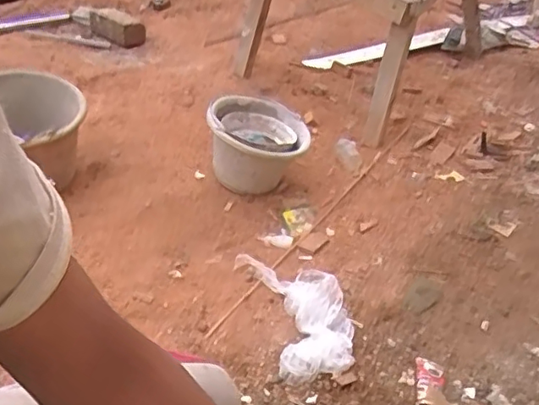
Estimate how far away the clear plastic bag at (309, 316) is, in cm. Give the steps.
Edges: (245, 254), (299, 384)
True span: about 27.9 cm
Apparent span = sqrt((299 - 245)^2 + (384 - 254)^2) = 141 px
Focal length: about 570 px
Distance from the camera = focal length * true span / apparent span = 570 * 27.9 / 141 = 112.8 cm
